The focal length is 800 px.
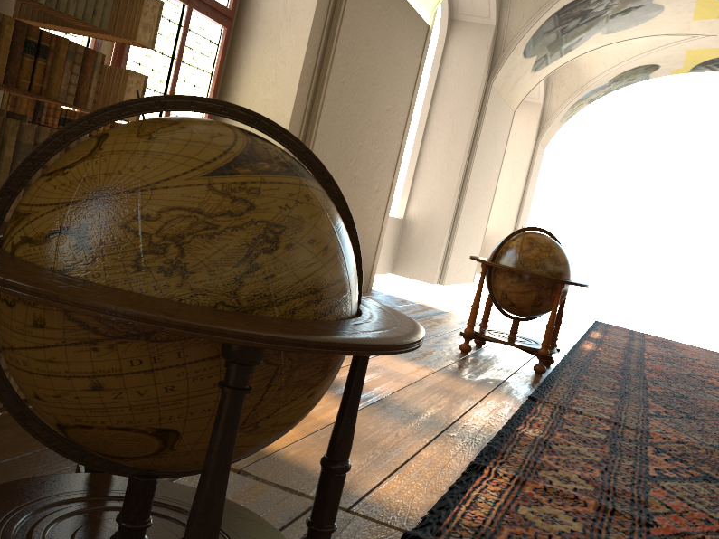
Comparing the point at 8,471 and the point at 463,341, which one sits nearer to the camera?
the point at 8,471

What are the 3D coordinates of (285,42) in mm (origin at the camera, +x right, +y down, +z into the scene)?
(-778, -2383, 8432)

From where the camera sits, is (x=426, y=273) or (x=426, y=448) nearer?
(x=426, y=448)

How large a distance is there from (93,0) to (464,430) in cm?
330

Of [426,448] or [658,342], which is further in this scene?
[658,342]

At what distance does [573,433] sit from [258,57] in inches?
204

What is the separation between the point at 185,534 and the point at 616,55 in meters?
21.9

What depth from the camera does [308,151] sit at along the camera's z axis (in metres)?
2.19

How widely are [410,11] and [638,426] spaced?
21.5 ft

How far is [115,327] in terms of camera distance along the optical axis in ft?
5.51

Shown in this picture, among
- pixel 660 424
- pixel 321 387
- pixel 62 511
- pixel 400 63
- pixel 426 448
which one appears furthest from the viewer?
pixel 400 63

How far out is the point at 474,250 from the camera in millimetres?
18507

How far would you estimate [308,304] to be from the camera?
1831mm

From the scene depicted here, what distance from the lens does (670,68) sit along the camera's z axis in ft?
74.9

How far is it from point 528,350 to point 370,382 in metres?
2.67

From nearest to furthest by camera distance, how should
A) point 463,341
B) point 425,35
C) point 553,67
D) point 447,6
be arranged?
point 463,341 < point 425,35 < point 447,6 < point 553,67

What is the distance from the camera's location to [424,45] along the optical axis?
1155cm

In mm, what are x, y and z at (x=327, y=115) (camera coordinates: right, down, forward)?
(-355, -1738, 9030)

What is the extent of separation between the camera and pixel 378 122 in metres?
10.6

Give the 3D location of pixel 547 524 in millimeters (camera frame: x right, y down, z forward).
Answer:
(864, 1172, 3669)

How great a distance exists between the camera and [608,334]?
1383 centimetres

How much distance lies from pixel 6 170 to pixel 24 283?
2.50m

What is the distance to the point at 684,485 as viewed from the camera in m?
4.92
